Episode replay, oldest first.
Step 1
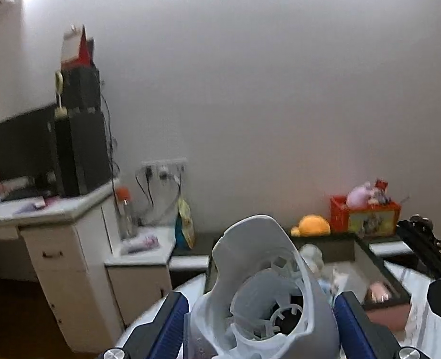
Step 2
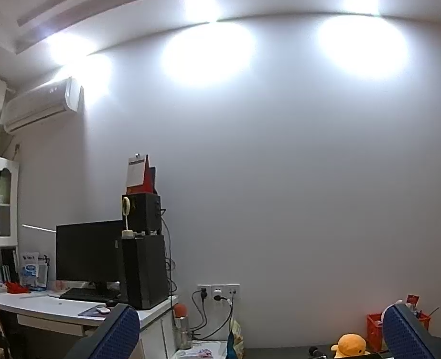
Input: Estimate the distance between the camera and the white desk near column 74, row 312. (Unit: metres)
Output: 1.247 meters
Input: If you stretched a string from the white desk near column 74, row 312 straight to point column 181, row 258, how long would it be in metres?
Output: 0.700 meters
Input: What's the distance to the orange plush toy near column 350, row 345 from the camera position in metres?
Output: 1.133 meters
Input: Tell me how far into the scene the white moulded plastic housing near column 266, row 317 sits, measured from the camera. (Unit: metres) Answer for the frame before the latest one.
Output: 0.098 meters
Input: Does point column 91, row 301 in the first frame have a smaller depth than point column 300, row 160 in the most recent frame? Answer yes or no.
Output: yes
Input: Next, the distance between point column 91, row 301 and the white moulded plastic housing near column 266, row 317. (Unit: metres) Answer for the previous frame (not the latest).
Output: 1.230 meters
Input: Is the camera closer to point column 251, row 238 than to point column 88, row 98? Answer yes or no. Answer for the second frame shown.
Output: yes
